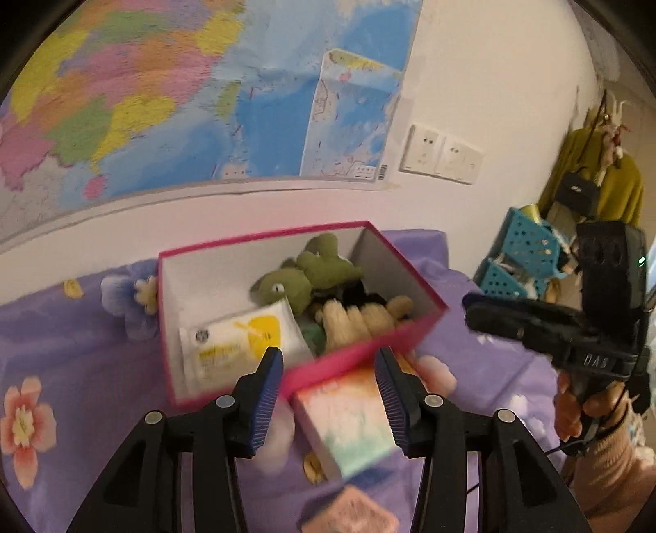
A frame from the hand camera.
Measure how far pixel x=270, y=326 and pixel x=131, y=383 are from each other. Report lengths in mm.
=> 180
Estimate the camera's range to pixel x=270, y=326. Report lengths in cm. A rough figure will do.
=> 24
